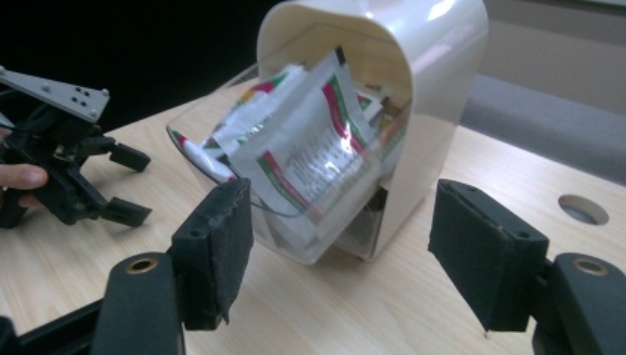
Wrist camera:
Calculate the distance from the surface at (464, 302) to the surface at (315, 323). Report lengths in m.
Roughly 0.129 m in a straight line.
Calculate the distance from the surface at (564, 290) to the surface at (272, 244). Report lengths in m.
Roughly 0.157 m in a straight line.
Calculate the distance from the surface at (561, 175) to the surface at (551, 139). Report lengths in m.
Roughly 1.510 m in a straight line.
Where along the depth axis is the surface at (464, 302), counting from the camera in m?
About 0.272 m from the camera.
